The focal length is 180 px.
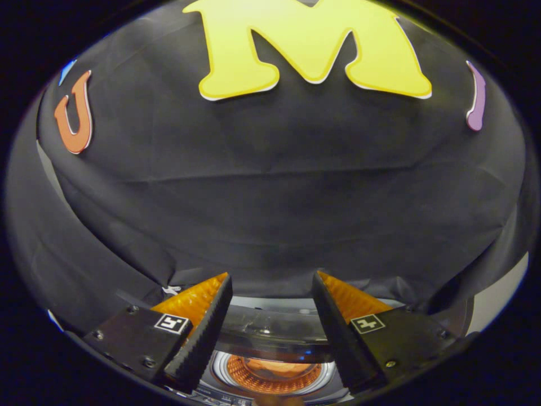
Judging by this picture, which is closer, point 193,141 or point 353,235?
point 193,141

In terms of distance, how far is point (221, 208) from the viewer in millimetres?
467

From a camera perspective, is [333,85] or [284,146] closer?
[333,85]

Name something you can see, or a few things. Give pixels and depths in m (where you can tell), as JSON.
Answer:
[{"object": "washing machine", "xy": [270, 330]}, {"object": "black cloth wall", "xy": [270, 197], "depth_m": 0.418}]

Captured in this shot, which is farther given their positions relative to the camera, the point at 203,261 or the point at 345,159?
the point at 203,261

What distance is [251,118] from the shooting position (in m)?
0.269

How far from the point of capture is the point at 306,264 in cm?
68.9

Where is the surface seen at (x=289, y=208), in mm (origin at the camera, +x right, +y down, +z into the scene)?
(45, 15, 440)

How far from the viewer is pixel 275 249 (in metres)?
0.616

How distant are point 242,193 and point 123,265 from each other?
0.827 metres

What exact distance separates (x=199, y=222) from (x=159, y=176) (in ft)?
0.682

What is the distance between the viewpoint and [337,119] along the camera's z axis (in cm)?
25.5

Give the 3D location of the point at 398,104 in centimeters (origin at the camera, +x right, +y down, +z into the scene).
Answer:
(20.7, -19.0, 20.6)

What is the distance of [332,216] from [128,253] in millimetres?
945

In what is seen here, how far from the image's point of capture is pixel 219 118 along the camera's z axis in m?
0.272

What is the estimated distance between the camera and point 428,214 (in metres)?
0.415

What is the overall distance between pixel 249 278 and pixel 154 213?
1.953 feet

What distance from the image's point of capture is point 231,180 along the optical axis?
387mm
